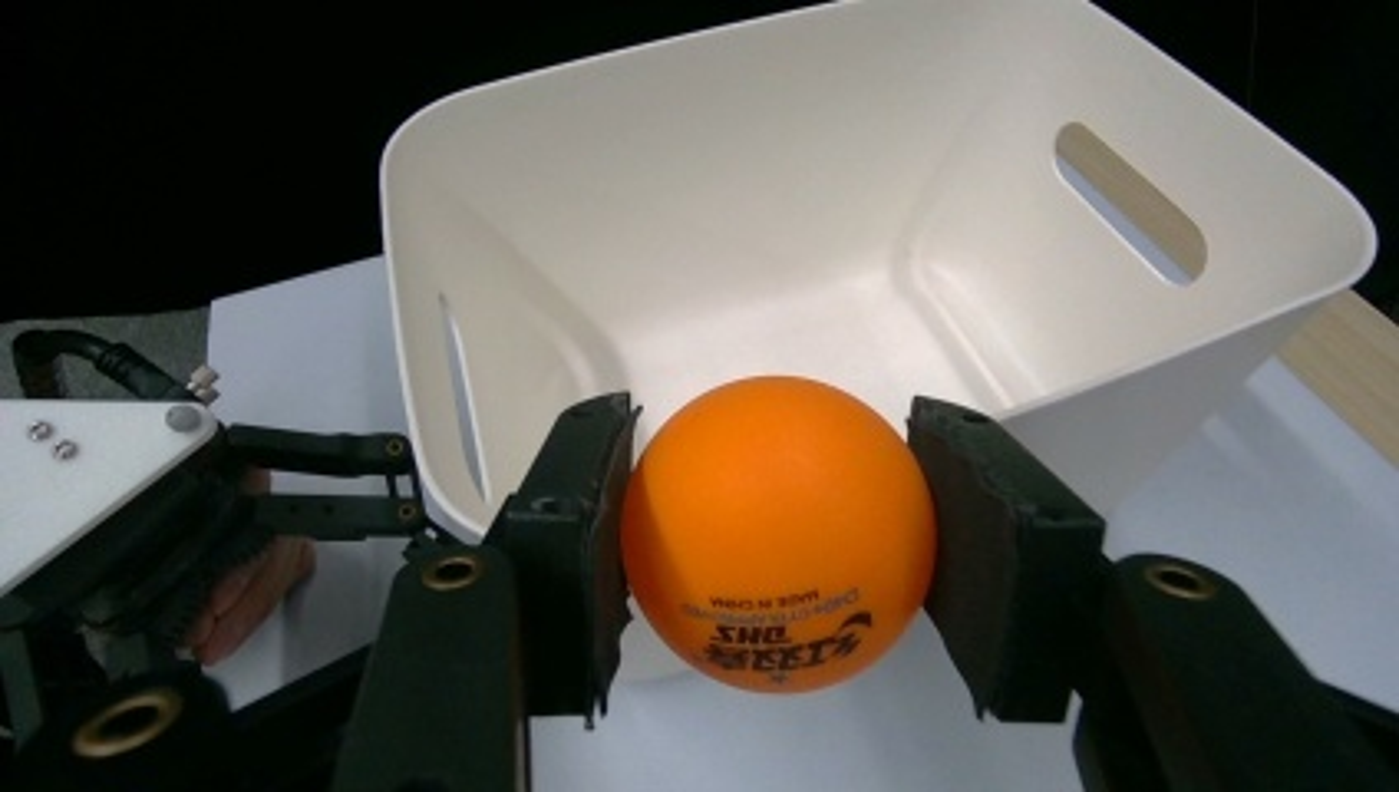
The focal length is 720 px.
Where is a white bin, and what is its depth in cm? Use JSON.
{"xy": [810, 189], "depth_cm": 33.1}
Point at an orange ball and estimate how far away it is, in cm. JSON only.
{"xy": [780, 523], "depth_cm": 7.9}
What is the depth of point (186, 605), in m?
0.212
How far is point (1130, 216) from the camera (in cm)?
40.5
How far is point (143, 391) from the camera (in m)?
0.194
